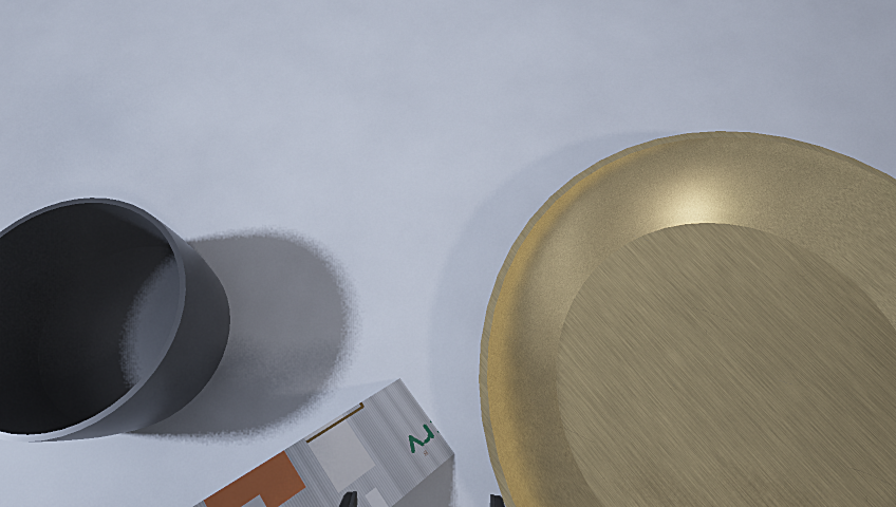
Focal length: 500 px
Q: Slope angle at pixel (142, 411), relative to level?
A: 87°
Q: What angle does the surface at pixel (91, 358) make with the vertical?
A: 90°
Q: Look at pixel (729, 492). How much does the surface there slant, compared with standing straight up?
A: 90°
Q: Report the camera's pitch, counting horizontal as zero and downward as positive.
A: 69°
